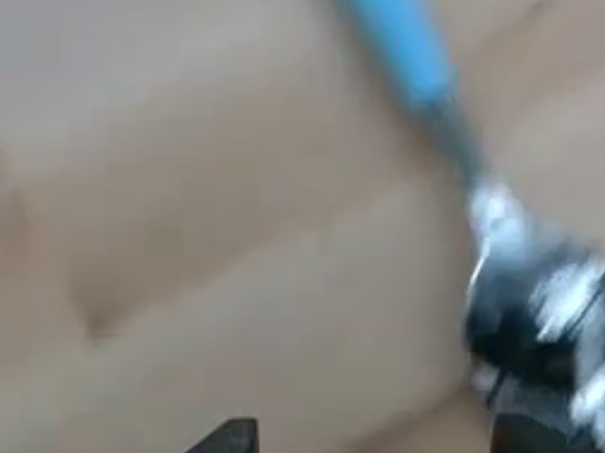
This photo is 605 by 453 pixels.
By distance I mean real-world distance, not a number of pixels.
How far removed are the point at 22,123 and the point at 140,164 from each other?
23 millimetres

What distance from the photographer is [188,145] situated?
144mm

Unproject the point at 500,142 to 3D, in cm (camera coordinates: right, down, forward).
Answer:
(3.6, -1.5, 14.4)

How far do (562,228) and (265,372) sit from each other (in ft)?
0.193

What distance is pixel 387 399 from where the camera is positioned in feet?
0.436

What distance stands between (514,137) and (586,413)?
2.00 inches

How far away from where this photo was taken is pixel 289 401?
0.437ft

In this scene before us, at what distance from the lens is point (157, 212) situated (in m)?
0.142

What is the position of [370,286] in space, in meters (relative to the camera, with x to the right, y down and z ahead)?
(0.012, 0.011, 0.138)

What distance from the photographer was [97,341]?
0.448ft

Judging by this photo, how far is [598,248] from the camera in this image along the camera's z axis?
13.8cm

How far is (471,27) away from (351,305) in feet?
0.186

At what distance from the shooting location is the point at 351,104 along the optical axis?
0.478 ft

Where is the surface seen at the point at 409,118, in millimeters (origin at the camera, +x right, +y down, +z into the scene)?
(19, -19, 145)

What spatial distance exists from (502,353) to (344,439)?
0.031 m

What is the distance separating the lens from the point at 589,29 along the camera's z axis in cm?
14.8

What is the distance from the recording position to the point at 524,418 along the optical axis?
0.336ft
